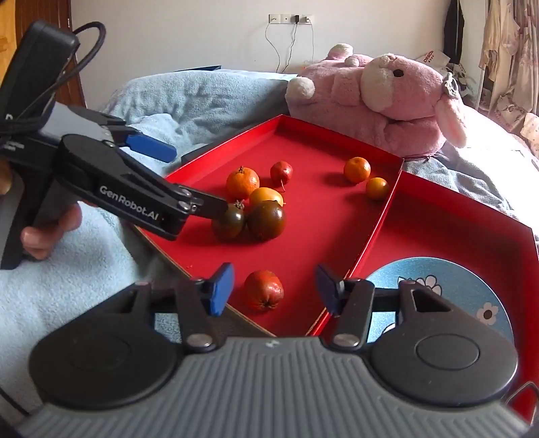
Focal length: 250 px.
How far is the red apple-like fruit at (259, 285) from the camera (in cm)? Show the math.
Actual size ≈ 3.5 cm
Endpoints: (255, 271), (268, 310)
Apparent size = √((268 - 255)² + (310 - 271)²) = 41 px
Depth = focal length × actual size / apparent size = 250 × 3.5 / 41 = 21.3 cm
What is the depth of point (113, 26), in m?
1.442
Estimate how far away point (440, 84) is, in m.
0.346
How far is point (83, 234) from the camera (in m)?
0.177
